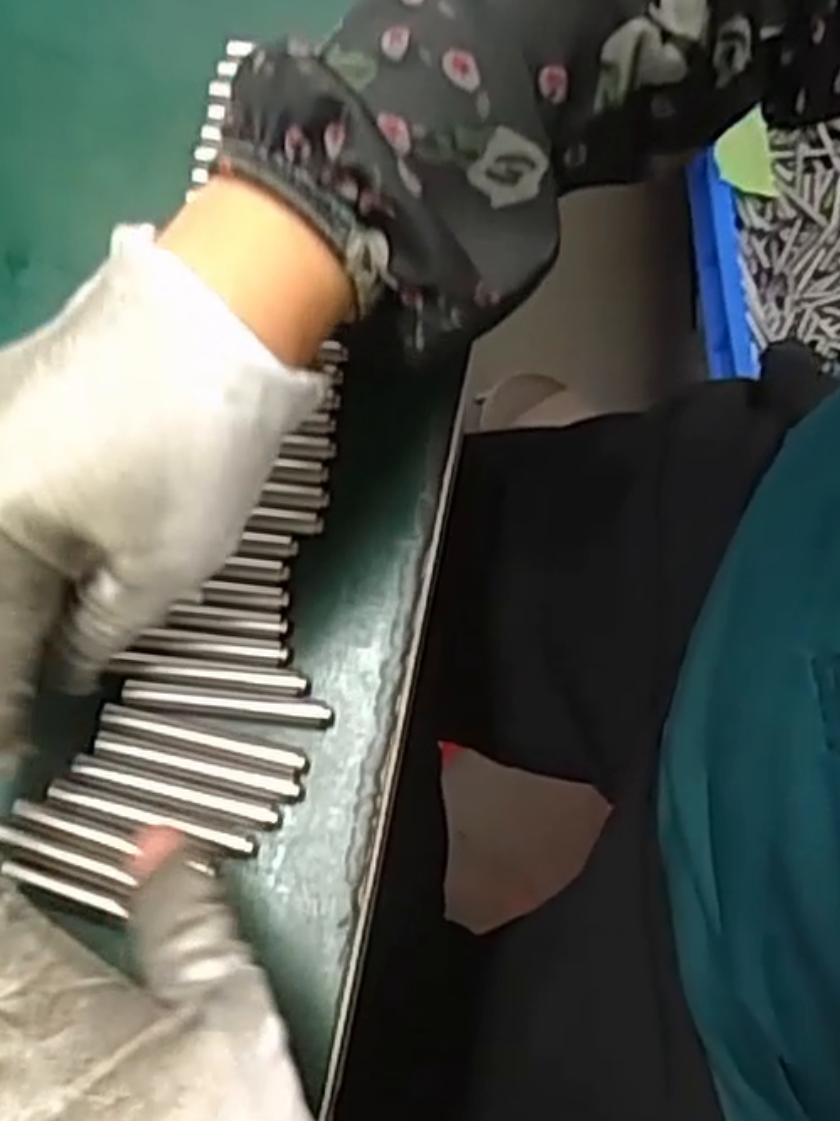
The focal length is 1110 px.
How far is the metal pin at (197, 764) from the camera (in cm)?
30.8
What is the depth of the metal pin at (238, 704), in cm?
31.2
